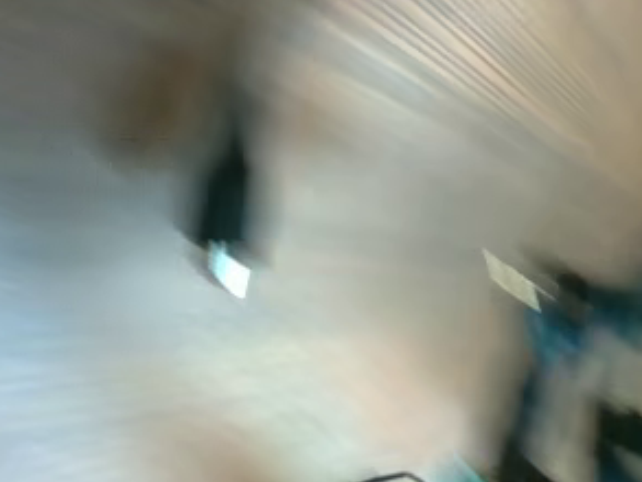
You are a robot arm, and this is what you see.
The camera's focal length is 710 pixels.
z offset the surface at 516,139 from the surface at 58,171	0.19m
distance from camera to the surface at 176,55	0.19m
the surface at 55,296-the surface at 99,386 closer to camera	the surface at 55,296
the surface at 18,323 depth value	0.22m
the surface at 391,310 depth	0.41m
